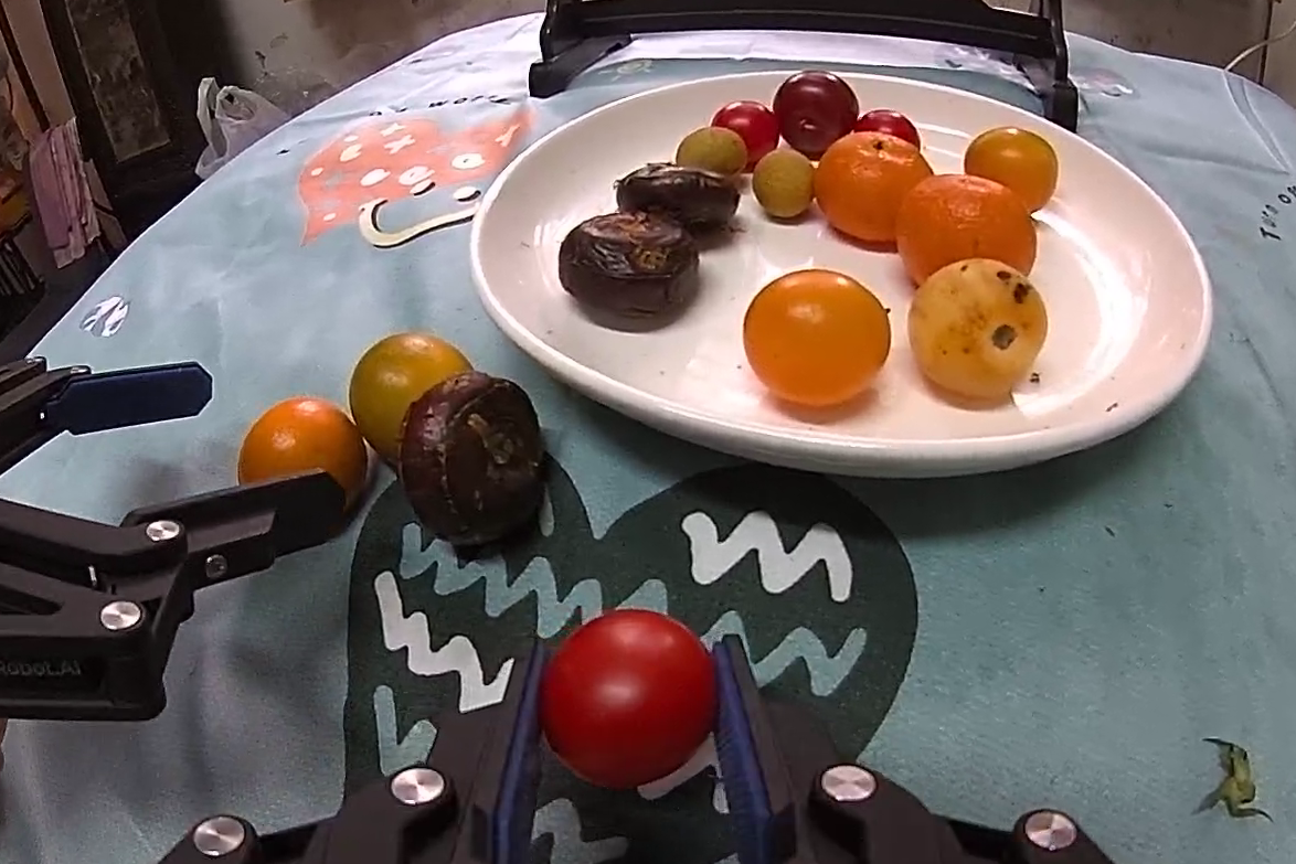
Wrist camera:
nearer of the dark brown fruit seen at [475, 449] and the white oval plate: the dark brown fruit
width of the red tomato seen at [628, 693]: 1.2 inches
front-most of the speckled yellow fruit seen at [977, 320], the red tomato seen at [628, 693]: the red tomato
